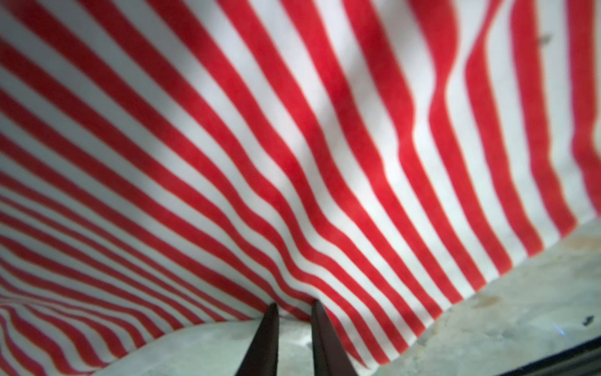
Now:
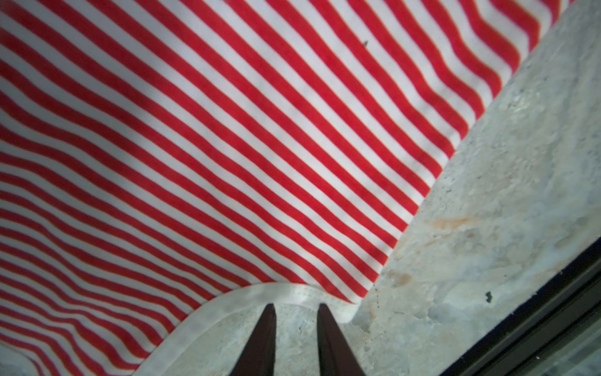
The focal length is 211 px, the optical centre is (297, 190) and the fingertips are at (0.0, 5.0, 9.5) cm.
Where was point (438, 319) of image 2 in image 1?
[512, 337]
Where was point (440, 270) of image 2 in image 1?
[544, 293]
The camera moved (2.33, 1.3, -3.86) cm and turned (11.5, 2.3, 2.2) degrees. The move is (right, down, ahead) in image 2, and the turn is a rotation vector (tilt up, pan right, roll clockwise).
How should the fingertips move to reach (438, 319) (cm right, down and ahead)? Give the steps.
Same point in image 1: (512, 337)
Lens distortion: small
Without the rotation = (512, 337) rotated by (-11.5, -2.3, -2.2) degrees = (538, 392)
Shift in x = 538 - 438 = 100 px
Pixels from centre = 538 - 297 = 241 px
Depth = (focal length * move right - pixels from centre * move ahead) / shift = (211 * 2.33 - 241 * (-3.86)) / 100 = (491.63 - (-930.26)) / 100 = 1421.89 / 100 = 14.2 cm
Right of the camera ~ 9.5 cm
Down from the camera ~ 8.1 cm
From the fingertips = (right, down, depth) - fingertips = (9.5, 8.1, 14.2) - (0.0, 5.0, 9.5) = (9.5, 3.1, 4.7) cm
Would the fingertips close on that exact spot? no
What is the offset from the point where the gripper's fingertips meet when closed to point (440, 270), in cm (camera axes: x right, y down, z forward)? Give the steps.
Same point in image 1: (544, 293)
Lens distortion: small
Without the rotation = (544, 293) rotated by (-11.5, -2.3, -2.2) degrees = (558, 334)
Shift in x = 558 - 440 = 118 px
Pixels from centre = 558 - 297 = 261 px
Depth = (focal length * move right - pixels from centre * move ahead) / shift = (211 * 2.33 - 261 * (-3.86)) / 118 = (491.63 - (-1007.46)) / 118 = 1499.09 / 118 = 12.7 cm
Right of the camera ~ 8.7 cm
Down from the camera ~ 4.5 cm
From the fingertips = (right, down, depth) - fingertips = (8.7, 4.5, 12.7) - (0.0, 5.0, 9.5) = (8.7, -0.5, 3.2) cm
Would the fingertips close on that exact spot? no
